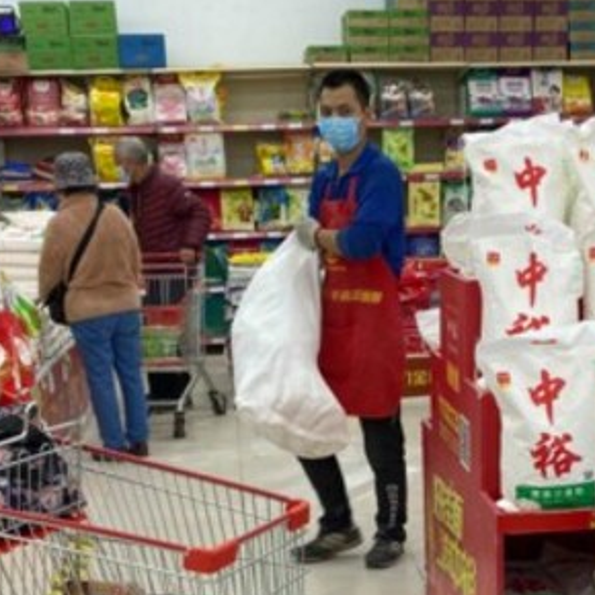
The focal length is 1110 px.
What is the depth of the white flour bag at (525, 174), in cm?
289.1
